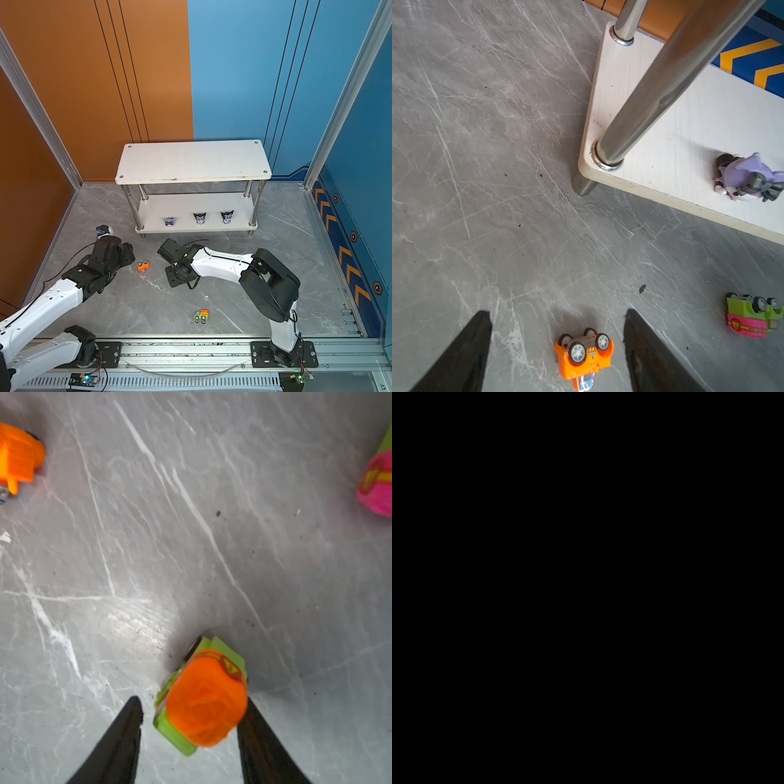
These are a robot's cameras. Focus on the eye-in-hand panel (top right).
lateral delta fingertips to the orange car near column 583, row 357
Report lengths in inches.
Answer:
0.8 inches right or so.
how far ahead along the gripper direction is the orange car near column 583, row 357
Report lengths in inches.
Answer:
Looks like 1.5 inches.
